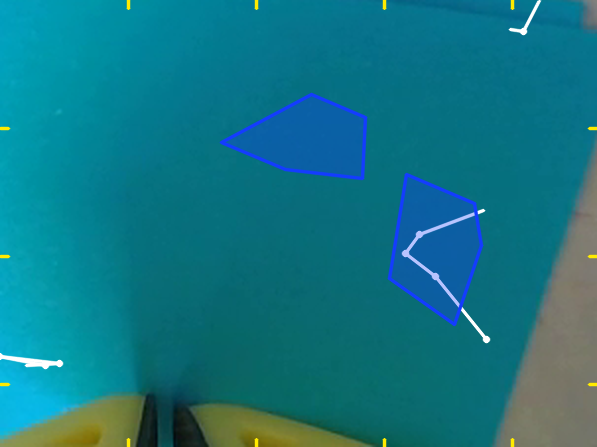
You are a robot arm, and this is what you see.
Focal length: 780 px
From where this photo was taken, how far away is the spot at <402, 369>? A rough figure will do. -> About 0.08m.
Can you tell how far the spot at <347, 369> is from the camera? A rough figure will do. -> Maybe 0.08m.
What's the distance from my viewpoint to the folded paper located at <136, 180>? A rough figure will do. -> I'd say 0.07m.
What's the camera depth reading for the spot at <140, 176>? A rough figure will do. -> Looks like 0.07m.
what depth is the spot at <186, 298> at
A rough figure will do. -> Around 0.08m.
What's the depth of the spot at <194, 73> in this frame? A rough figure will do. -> Its depth is about 0.07m.
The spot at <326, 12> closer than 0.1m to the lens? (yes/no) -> yes
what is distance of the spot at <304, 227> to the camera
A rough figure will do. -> 0.07m from the camera.
